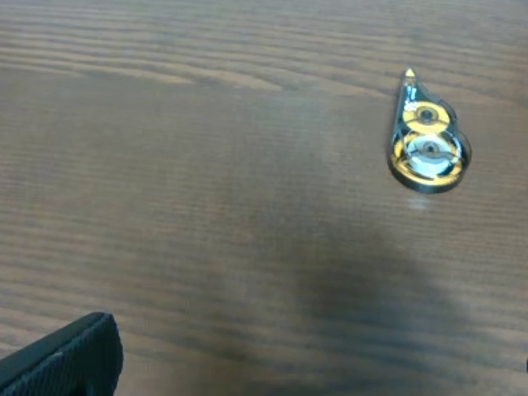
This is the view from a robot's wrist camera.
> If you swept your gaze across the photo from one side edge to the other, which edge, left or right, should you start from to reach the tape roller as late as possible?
Left
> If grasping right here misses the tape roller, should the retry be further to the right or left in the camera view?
Right
